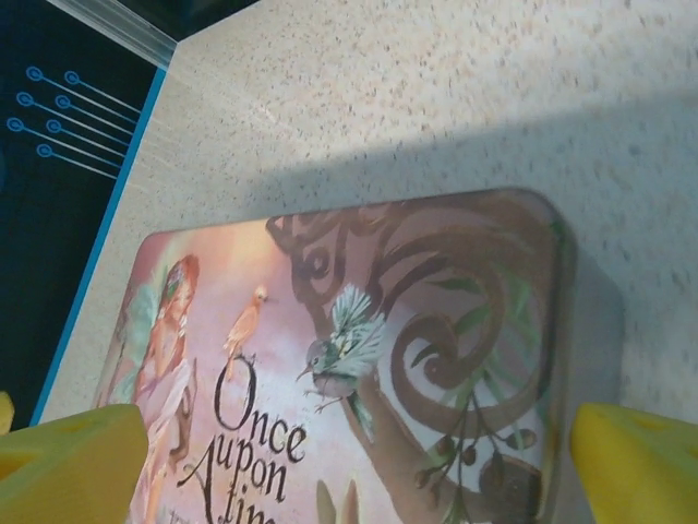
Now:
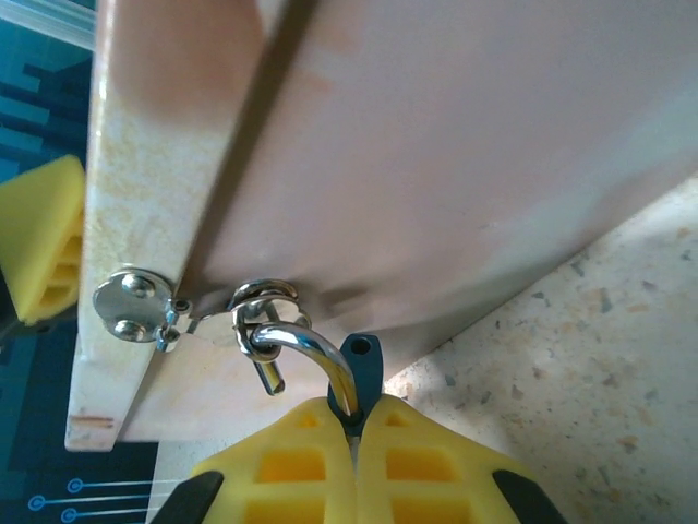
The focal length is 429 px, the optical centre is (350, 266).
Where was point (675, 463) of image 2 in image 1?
out of view
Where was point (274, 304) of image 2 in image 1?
out of view
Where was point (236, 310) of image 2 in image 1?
out of view
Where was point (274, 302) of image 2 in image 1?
out of view
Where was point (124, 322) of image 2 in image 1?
out of view
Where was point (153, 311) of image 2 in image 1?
out of view
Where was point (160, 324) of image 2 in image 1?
out of view
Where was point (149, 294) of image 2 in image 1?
out of view
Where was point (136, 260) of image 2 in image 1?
out of view
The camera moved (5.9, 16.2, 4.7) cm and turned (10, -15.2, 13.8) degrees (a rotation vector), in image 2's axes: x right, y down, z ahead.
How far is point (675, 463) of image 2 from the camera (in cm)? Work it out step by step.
Same point in image 1: out of view, so can't triangulate
Estimated depth ≈ 6.5 cm
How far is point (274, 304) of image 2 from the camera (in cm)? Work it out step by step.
Same point in image 1: out of view, so can't triangulate
Estimated depth ≈ 8.2 cm
